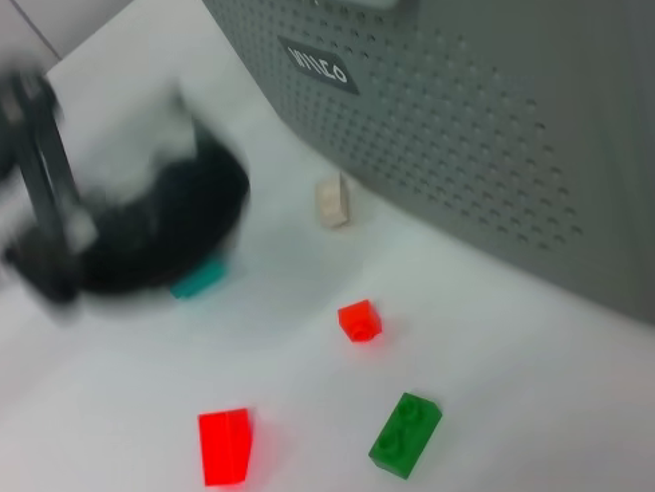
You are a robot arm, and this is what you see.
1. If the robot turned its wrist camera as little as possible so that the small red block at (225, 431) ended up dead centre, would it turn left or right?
left
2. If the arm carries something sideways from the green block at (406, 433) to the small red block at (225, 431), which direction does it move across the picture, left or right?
left
